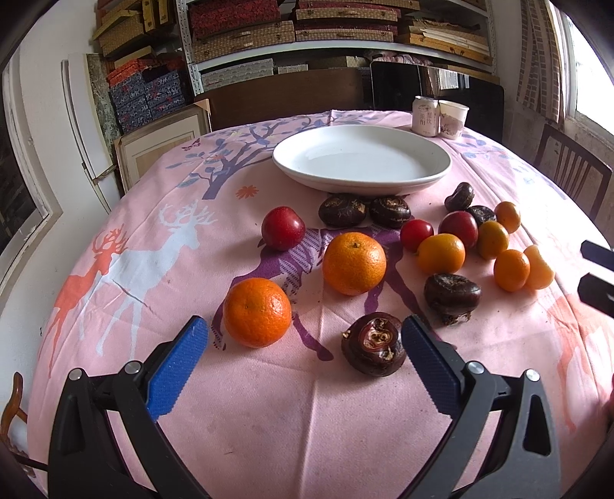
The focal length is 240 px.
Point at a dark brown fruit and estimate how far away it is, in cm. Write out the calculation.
Location: (342, 210)
Edges: (318, 210), (366, 210)
Size in the image = 366 − 318 = 48 px
Real size ≈ 4.7 cm
Depth = focal length × real size / size in the image = 240 × 4.7 / 48 = 23.5 cm
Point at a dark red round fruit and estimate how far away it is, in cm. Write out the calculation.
Location: (282, 226)
Edges: (265, 243), (298, 215)
Size in the image = √((298 − 265)² + (243 − 215)²) = 43 px
Real size ≈ 3.7 cm
Depth = focal length × real size / size in the image = 240 × 3.7 / 43 = 20.7 cm
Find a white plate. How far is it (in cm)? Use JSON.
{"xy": [367, 160], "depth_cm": 33.0}
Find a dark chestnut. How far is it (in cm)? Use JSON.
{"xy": [372, 347], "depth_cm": 12.2}
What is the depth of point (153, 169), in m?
0.46
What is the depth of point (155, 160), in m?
1.07
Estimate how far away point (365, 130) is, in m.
0.39
